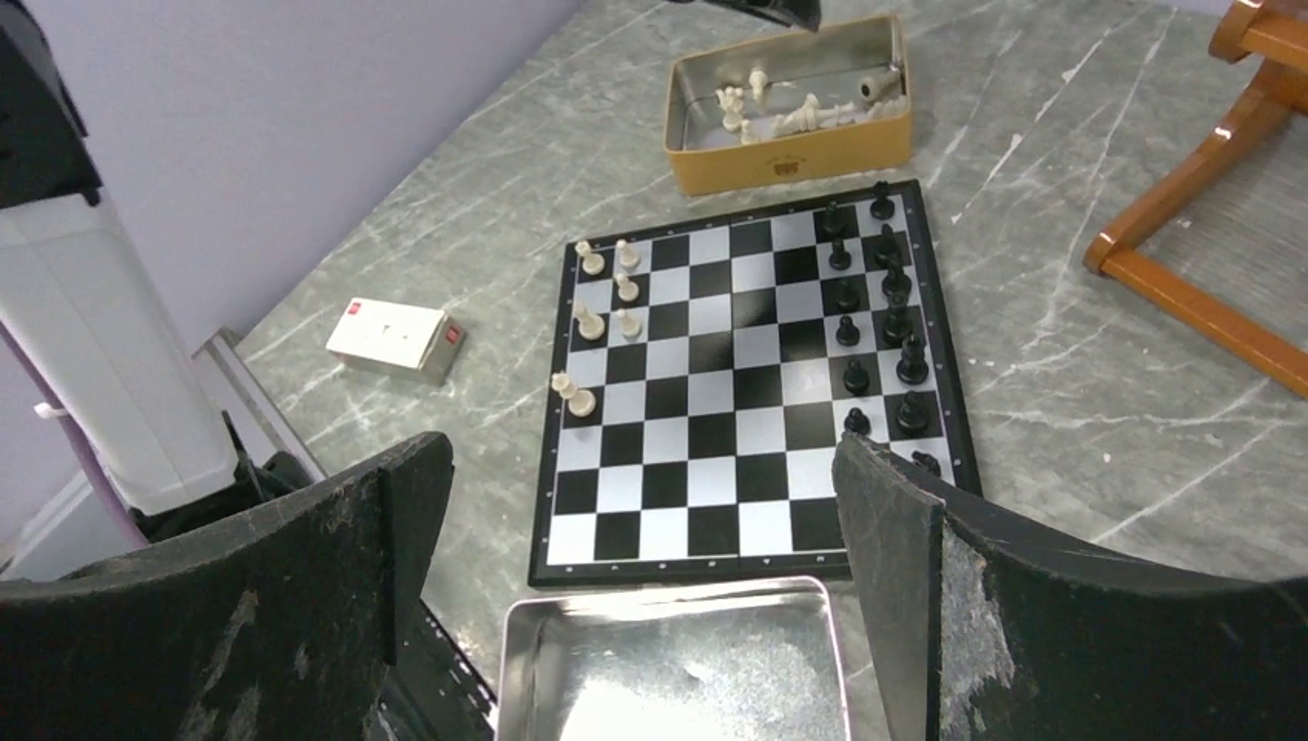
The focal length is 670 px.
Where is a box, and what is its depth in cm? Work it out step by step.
Pixel: (397, 340)
Endpoints: (390, 373), (404, 304)
Size in the image = sqrt((404 - 390)^2 + (373 - 304)^2) = 70 px
Actual size: about 6.0 cm
Depth = focal length * actual size / size in the image = 670 * 6.0 / 70 = 57.4 cm
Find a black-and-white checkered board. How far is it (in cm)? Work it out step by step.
Pixel: (688, 497)
Endpoints: (545, 438), (955, 362)
Size in the image = sqrt((955 - 545)^2 + (438 - 362)^2) = 417 px
Actual size: about 28.2 cm
Depth = focal length * actual size / size in the image = 670 * 28.2 / 417 = 45.3 cm
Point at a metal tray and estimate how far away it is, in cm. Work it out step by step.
Pixel: (688, 663)
Endpoints: (505, 659), (836, 659)
Size in the image = 836 - 505 = 331 px
Actual size: about 19.6 cm
Depth = focal length * actual size / size in the image = 670 * 19.6 / 331 = 39.7 cm
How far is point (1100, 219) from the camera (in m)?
0.449
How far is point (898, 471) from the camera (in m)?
0.112
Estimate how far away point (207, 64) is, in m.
0.560
